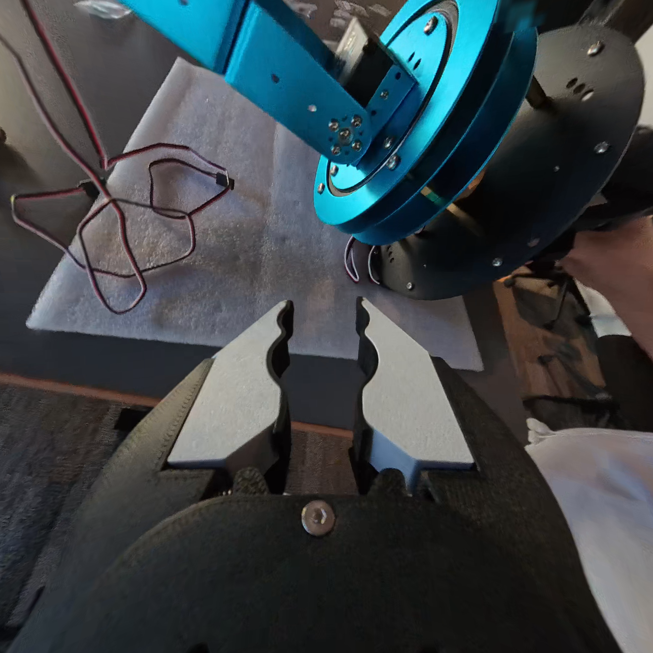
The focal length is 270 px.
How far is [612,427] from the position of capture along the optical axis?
1.47 metres

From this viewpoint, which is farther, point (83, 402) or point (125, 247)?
point (83, 402)

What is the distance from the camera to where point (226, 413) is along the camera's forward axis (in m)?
0.07

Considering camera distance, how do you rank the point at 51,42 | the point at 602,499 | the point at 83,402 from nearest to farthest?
the point at 602,499 < the point at 51,42 < the point at 83,402

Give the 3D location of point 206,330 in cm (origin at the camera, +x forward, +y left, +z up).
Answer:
(16.3, 7.1, -0.2)

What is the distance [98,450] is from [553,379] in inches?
92.42

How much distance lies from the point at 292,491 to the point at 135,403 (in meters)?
1.08

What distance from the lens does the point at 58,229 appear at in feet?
0.55

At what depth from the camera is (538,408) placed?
158.4 cm

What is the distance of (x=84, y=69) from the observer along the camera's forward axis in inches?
9.42

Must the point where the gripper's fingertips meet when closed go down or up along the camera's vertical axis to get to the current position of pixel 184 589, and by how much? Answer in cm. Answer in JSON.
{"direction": "down", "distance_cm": 5.5}

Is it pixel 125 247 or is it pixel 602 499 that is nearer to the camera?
pixel 125 247

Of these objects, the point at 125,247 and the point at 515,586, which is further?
the point at 125,247

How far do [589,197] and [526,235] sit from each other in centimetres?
2.4

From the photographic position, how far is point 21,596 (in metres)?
0.75

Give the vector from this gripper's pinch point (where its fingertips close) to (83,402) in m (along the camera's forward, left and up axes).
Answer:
(0.836, 0.877, -0.287)

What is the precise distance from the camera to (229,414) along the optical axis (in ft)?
0.24

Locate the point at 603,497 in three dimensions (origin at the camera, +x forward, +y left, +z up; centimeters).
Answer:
(19.5, -19.7, -12.1)

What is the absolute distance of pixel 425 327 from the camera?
0.694 feet

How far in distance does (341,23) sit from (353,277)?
0.56 meters

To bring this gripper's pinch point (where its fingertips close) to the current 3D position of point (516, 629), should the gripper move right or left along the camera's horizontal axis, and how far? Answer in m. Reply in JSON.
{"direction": "right", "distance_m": 0.027}

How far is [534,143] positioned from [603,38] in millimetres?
45

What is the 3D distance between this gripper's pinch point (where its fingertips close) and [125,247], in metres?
0.12

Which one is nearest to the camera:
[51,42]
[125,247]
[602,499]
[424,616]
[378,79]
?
[424,616]

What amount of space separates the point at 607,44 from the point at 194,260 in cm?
23.5

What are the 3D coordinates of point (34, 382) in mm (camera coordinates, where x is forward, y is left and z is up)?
(134, 142, -27)

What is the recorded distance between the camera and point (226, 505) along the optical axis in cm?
5.2
